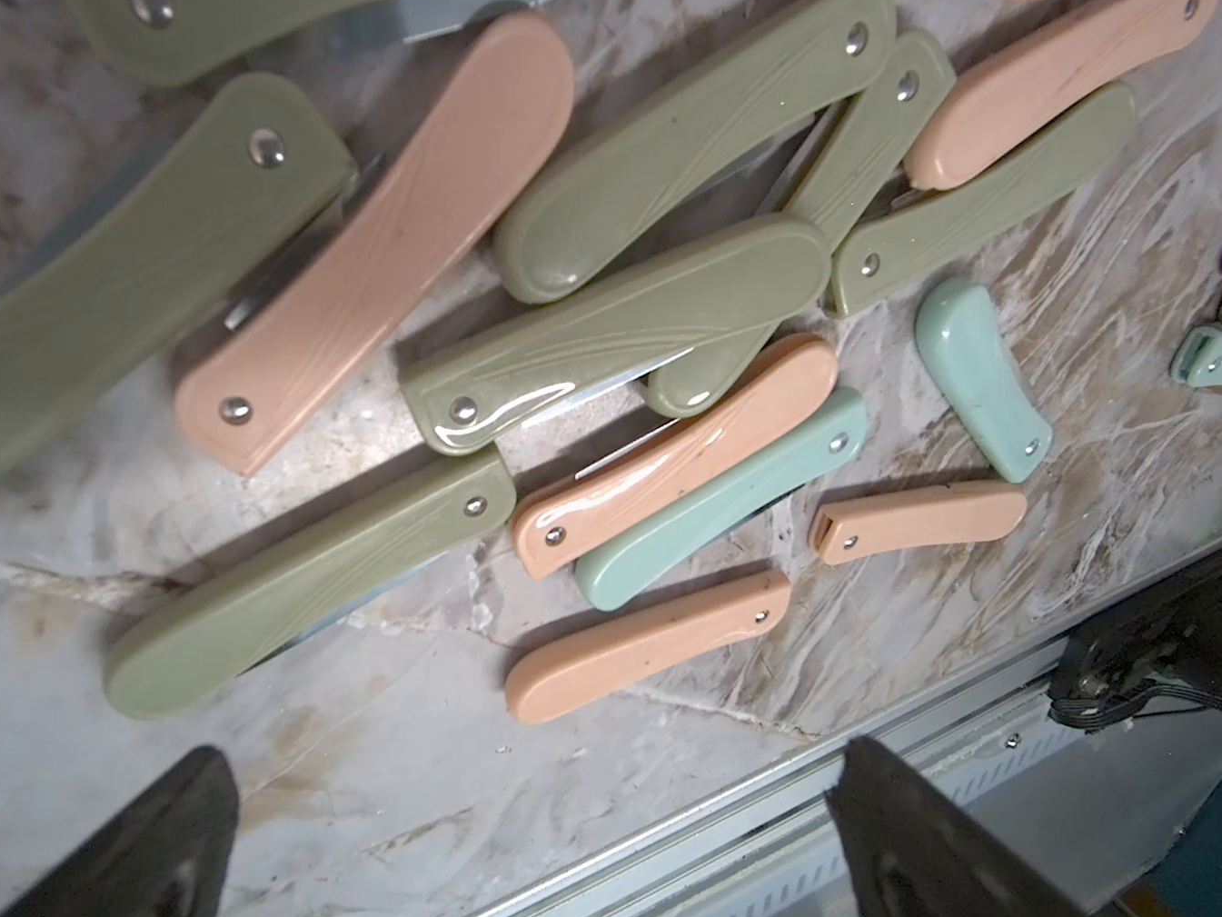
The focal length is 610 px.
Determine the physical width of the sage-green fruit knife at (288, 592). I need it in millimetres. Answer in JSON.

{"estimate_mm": 21}

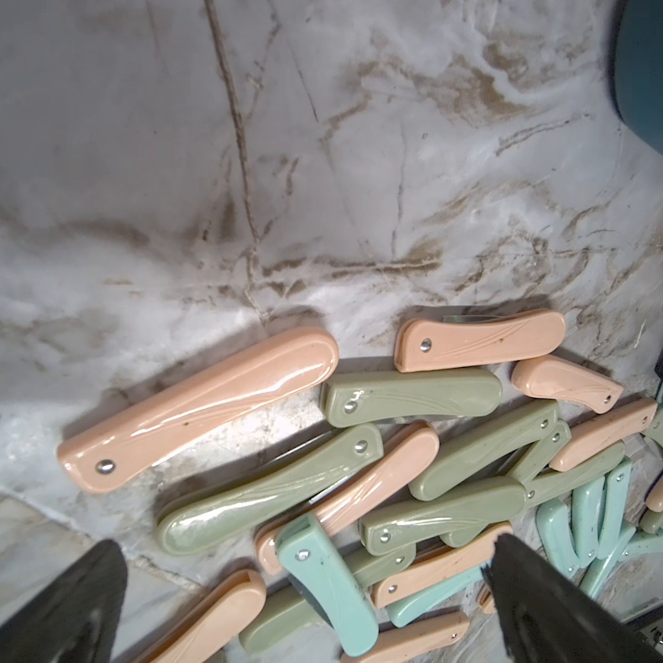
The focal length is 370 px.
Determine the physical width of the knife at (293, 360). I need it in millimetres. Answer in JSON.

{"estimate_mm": 19}

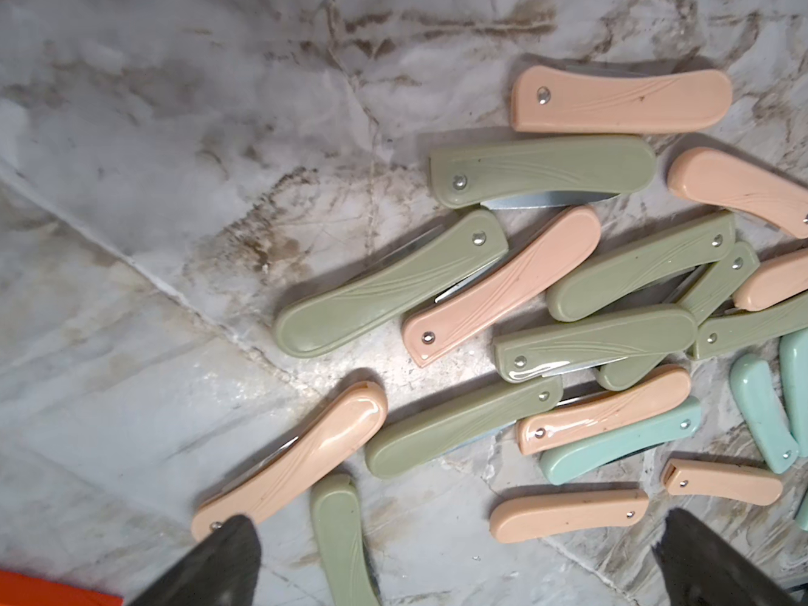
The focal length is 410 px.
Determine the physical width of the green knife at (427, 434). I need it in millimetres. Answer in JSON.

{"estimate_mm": 21}

